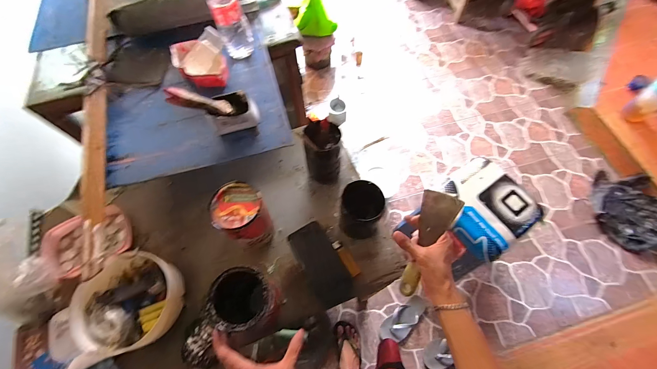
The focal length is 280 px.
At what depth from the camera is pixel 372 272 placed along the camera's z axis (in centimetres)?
61.5

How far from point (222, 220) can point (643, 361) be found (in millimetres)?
1752

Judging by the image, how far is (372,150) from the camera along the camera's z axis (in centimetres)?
162.3

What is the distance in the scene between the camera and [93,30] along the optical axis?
2.153 ft

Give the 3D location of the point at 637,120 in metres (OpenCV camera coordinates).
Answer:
(1.744, -0.364, 1.568)

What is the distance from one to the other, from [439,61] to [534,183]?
3.516ft

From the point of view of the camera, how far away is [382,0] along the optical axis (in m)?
2.303

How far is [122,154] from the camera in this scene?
1.907 feet

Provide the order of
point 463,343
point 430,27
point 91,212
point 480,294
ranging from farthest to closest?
point 430,27
point 480,294
point 91,212
point 463,343

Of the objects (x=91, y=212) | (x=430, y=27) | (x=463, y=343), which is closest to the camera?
(x=463, y=343)

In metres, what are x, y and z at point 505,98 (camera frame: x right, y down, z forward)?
(1.160, -0.564, 1.828)

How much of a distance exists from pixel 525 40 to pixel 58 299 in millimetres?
2845

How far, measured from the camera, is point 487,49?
2.087 metres

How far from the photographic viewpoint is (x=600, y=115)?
68.25 inches

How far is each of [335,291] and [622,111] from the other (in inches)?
82.80

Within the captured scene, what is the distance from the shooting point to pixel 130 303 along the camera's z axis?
532 millimetres

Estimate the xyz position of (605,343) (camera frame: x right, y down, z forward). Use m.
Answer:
(1.199, 0.688, 1.203)

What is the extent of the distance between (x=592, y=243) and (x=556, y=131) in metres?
0.707

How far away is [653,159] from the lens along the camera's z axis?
1.460m

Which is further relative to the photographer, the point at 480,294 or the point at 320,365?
the point at 480,294

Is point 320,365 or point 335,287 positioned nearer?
point 335,287

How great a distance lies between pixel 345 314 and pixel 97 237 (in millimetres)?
1071

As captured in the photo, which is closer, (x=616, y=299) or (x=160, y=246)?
(x=160, y=246)
